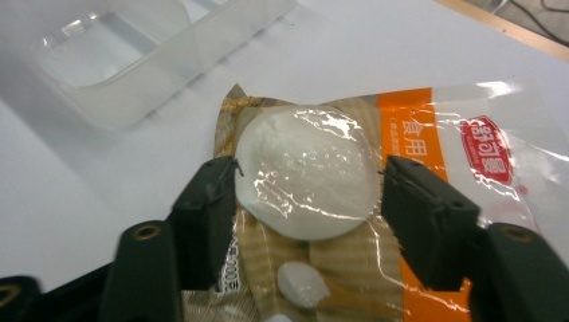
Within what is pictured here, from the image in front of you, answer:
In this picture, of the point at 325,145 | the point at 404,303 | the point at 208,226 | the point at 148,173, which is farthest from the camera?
the point at 148,173

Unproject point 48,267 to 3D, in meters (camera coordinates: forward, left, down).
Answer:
(0.164, 0.133, 0.060)

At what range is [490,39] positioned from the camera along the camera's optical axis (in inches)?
10.71

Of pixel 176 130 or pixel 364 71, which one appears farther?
pixel 364 71

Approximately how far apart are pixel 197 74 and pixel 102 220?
125 mm

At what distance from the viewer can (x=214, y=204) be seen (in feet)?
0.248

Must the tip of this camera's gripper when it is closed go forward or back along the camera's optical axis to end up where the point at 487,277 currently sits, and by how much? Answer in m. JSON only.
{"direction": "back", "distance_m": 0.051}

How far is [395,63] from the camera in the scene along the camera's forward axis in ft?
0.830

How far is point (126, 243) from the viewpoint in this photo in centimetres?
6.4

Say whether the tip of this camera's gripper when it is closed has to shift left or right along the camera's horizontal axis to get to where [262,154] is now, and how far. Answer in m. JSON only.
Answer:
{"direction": "left", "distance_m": 0.021}

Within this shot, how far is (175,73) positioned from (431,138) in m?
0.179

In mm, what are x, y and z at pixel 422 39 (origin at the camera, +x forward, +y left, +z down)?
(269, -129, -114)

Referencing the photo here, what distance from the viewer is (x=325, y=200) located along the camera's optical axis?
0.152m

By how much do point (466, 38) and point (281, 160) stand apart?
0.236 m

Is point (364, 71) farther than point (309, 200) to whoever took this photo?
Yes

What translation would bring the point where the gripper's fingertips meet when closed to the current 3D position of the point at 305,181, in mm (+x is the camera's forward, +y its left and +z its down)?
(42, -3, 2)

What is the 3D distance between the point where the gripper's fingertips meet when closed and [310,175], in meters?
0.043

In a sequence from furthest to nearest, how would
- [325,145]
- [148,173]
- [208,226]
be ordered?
[148,173]
[325,145]
[208,226]

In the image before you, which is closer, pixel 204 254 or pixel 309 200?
pixel 204 254

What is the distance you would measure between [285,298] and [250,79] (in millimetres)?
165

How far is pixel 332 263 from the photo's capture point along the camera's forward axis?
144 mm

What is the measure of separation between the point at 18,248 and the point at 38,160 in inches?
2.34

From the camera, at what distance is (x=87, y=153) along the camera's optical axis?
199mm

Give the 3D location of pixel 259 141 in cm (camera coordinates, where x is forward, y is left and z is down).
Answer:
(16.8, 1.4, -1.2)

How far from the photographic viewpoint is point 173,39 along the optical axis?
18.3cm

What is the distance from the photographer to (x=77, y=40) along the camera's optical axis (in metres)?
0.250

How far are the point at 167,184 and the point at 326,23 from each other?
0.674 ft
